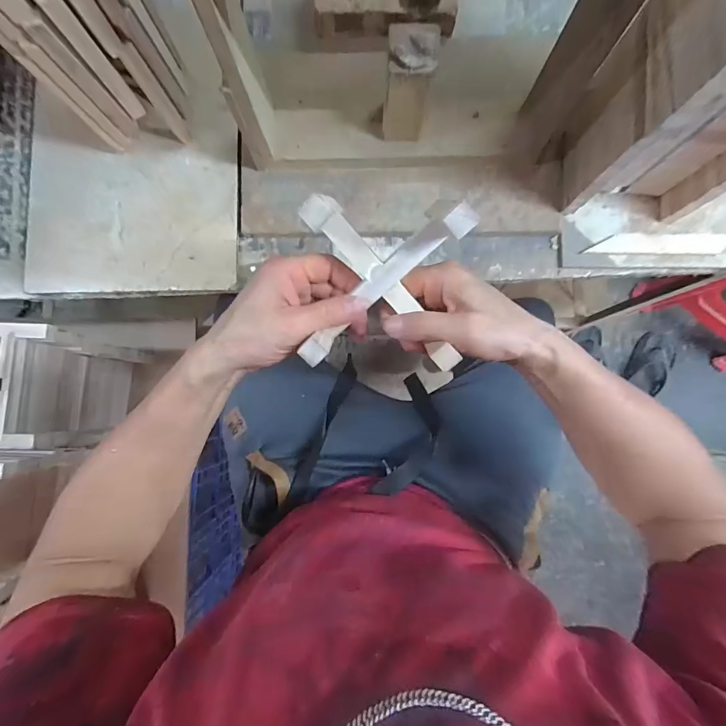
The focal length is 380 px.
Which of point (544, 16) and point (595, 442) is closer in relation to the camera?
point (595, 442)

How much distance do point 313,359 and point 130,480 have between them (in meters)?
0.181

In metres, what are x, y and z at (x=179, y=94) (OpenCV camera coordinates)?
(-0.242, -0.354, 0.497)

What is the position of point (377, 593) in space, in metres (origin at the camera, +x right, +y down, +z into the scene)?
(0.010, 0.155, 0.253)

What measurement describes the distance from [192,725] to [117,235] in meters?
0.565

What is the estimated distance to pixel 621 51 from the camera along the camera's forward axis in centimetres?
42.4

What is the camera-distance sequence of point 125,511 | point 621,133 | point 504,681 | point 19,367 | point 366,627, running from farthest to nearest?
point 19,367 → point 621,133 → point 125,511 → point 366,627 → point 504,681

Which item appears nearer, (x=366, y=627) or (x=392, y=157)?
(x=366, y=627)

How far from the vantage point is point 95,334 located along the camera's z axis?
0.574m

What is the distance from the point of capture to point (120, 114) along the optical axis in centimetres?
46.0

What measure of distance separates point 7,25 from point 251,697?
56.4 centimetres

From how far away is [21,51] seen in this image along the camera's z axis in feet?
1.214

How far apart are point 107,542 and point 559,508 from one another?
46.67 inches

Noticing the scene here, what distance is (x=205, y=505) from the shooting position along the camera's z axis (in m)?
0.819

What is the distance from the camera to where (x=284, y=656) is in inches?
8.07

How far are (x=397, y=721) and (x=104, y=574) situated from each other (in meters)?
0.269

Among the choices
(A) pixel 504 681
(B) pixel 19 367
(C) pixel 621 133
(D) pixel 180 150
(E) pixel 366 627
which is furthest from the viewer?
(D) pixel 180 150

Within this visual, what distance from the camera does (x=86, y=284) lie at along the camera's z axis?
1.727ft

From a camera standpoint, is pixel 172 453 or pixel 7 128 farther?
pixel 7 128

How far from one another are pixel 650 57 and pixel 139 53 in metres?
0.537

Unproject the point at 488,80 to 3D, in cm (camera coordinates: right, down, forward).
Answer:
(17.3, -39.2, 52.3)

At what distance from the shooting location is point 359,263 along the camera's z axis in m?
0.303

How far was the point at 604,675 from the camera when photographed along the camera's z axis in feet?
0.639
